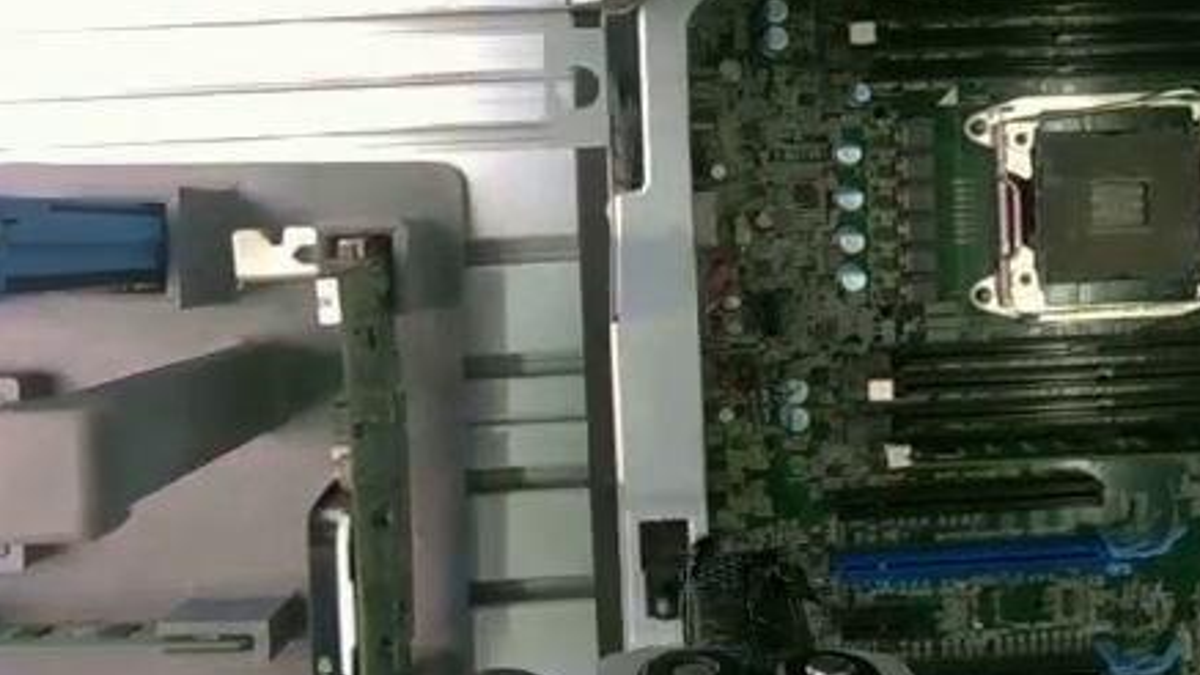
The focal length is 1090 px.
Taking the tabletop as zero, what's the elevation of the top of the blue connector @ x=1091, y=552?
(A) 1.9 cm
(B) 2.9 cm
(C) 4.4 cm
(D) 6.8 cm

(B)

